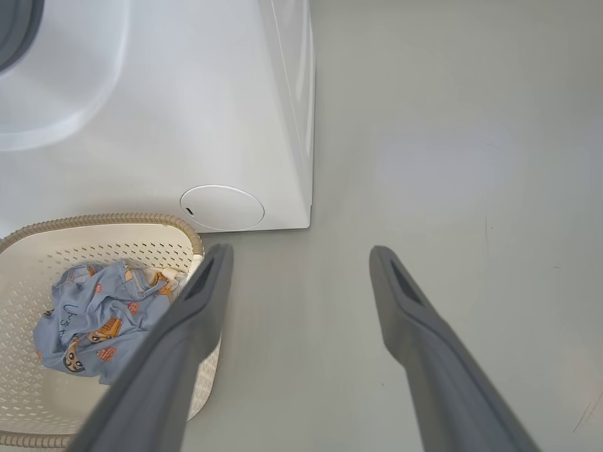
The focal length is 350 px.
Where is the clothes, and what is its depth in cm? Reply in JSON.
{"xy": [100, 318], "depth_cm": 39.9}
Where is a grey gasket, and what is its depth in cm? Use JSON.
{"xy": [23, 31], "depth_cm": 26.5}
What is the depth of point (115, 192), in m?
0.416
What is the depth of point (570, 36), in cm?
62.5
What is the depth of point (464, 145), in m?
0.521
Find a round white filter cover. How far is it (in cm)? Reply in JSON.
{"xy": [222, 207], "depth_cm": 43.2}
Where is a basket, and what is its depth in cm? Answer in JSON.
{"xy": [9, 339], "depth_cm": 39.3}
